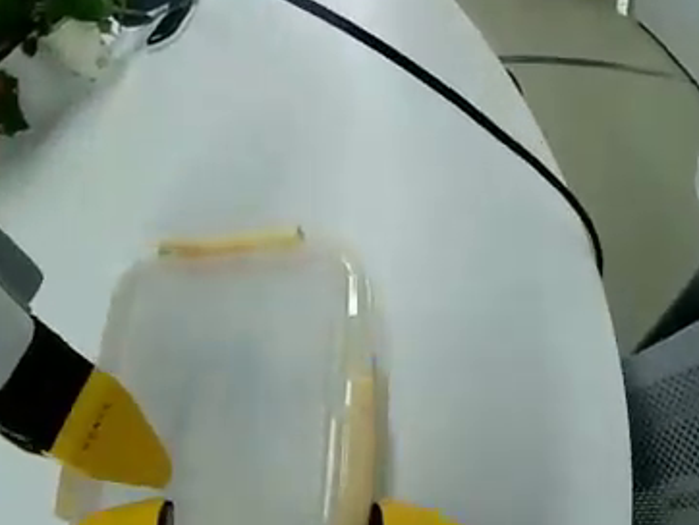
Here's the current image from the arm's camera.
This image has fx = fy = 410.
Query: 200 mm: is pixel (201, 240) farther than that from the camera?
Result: Yep
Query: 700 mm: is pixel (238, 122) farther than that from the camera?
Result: Nope
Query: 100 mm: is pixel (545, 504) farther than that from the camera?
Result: Yep
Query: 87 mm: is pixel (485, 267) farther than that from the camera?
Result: Yep
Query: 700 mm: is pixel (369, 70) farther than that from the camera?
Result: Nope
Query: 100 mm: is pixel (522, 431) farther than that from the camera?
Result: Yep
